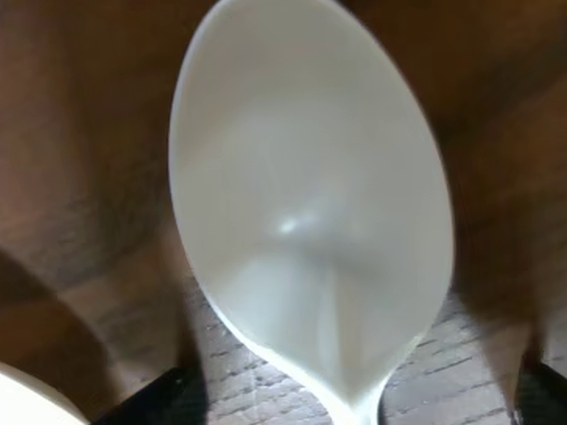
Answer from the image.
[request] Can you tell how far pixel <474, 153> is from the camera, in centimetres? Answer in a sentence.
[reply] I'd say 7.3 cm.
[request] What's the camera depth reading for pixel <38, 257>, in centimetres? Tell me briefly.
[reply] Roughly 9.0 cm from the viewpoint.
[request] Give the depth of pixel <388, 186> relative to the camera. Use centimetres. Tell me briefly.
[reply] 7.7 cm.
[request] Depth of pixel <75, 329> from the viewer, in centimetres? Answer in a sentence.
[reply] It's roughly 9.6 cm from the lens.
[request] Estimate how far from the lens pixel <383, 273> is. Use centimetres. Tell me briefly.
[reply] Looks like 8.2 cm.
